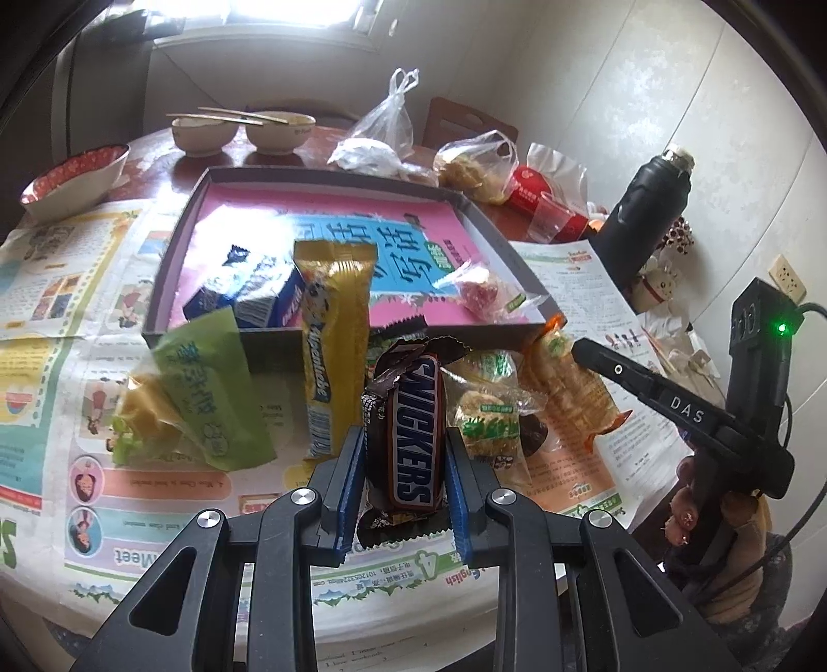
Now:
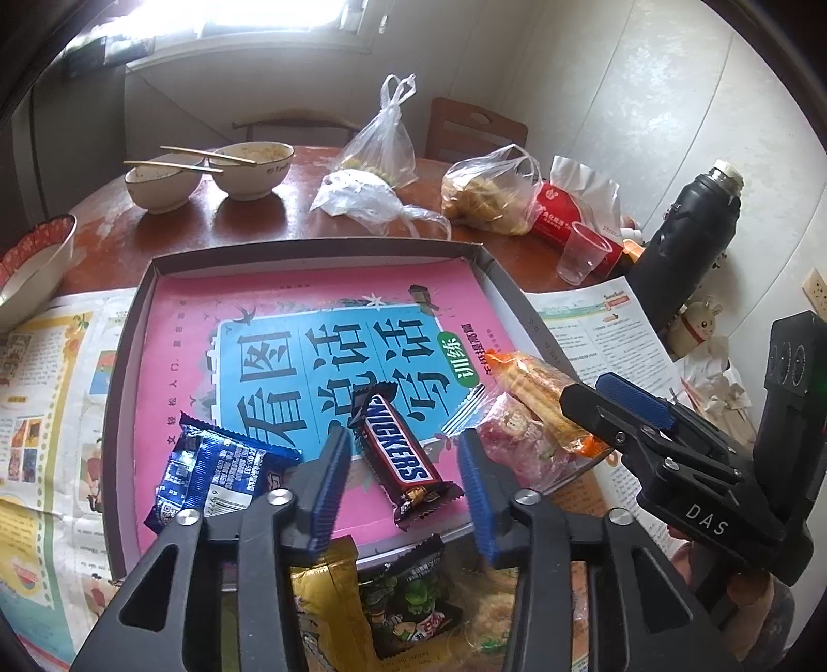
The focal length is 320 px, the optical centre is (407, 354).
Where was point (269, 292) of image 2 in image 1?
[298, 202]
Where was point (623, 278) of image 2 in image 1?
[586, 241]
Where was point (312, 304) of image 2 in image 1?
[330, 213]
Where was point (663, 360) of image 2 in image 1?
[622, 306]
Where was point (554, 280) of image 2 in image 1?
[525, 239]
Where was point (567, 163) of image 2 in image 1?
[542, 149]
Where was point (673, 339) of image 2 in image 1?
[635, 299]
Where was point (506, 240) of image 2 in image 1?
[486, 207]
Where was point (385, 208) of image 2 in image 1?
[388, 164]
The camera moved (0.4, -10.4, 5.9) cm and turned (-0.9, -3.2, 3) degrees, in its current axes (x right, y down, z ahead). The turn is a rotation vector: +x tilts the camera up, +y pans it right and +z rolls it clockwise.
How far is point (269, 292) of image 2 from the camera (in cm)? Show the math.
Match in image 1: (298, 202)
Lens distortion: too large to triangulate
Estimated depth ≈ 22.7 cm
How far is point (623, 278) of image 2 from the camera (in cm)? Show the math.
Match in image 1: (586, 241)
Lens distortion: too large to triangulate
Estimated depth ≈ 37.9 cm
